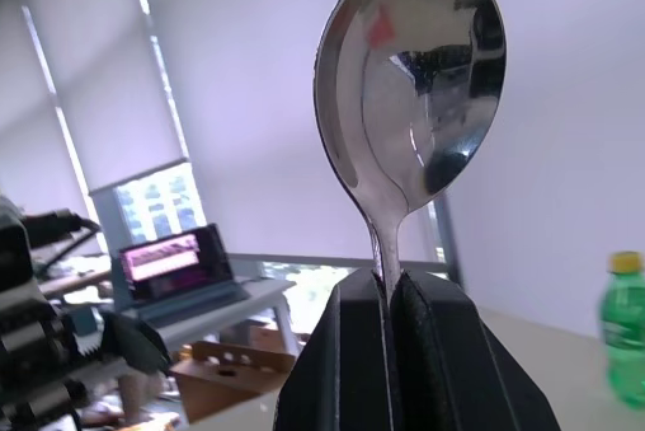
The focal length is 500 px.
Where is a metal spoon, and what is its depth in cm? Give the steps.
Location: (412, 82)
Edge pixels: (315, 75), (474, 155)
Span in pixels = sqrt((474 - 315)^2 + (155 - 75)^2) = 178 px
Physical span: about 3.9 cm
Distance = focal length * physical span / span in pixels = 500 * 3.9 / 178 = 11.0 cm
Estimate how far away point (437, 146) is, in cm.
10.6
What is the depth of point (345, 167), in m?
0.11
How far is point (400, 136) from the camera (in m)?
0.11
